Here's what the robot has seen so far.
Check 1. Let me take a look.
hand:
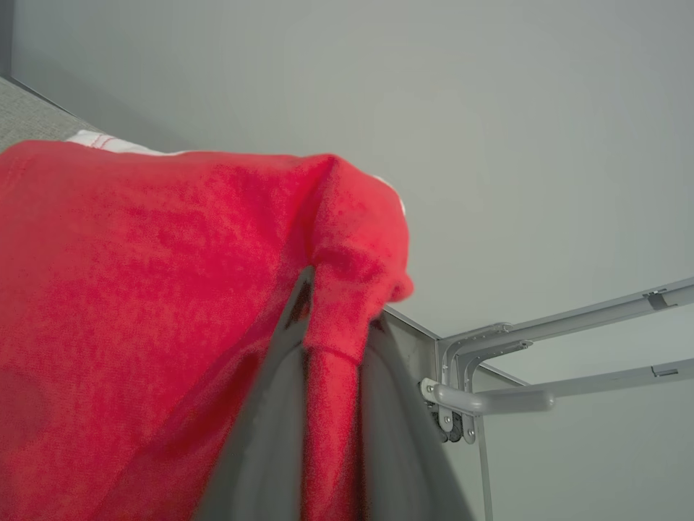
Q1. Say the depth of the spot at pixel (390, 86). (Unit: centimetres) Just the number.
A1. 41.3

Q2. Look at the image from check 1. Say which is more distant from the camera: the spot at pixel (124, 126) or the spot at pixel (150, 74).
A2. spot at pixel (124, 126)

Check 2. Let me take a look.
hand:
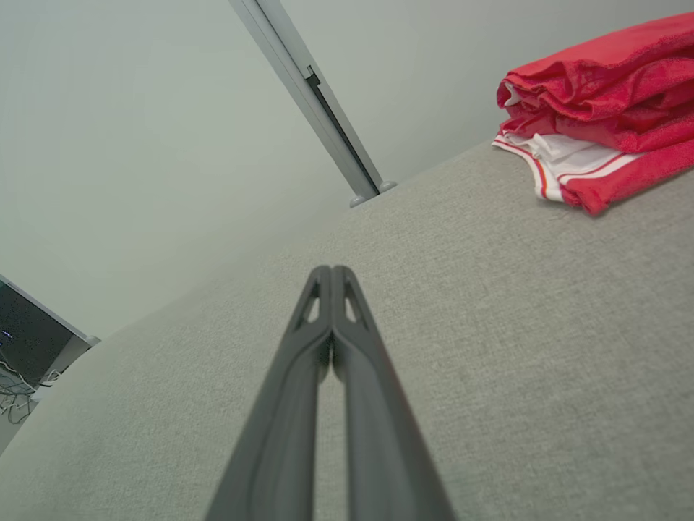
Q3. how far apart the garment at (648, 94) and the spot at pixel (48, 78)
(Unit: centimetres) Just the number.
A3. 88.2

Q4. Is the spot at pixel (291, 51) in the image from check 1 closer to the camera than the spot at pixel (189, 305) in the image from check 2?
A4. Yes

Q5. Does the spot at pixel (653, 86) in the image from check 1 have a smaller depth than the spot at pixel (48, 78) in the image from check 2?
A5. Yes

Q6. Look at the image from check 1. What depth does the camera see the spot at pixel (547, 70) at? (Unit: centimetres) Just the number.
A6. 38.5

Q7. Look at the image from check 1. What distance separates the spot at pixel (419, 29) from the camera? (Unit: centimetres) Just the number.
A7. 36.0

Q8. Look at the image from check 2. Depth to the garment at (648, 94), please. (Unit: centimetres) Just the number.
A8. 22.5

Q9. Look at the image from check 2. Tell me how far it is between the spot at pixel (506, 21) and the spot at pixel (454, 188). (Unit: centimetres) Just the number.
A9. 38.6

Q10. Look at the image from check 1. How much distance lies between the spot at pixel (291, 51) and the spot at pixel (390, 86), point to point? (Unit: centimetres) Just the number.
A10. 11.8

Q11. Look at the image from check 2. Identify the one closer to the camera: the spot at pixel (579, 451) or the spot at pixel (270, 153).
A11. spot at pixel (579, 451)

